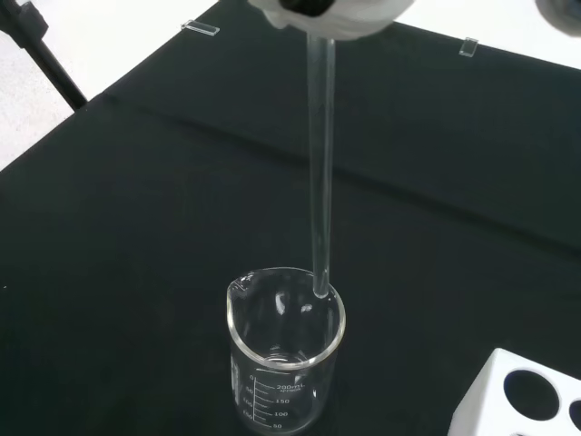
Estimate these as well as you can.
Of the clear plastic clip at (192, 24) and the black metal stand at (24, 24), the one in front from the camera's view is the black metal stand.
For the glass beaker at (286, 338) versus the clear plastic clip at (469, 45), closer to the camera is the glass beaker.
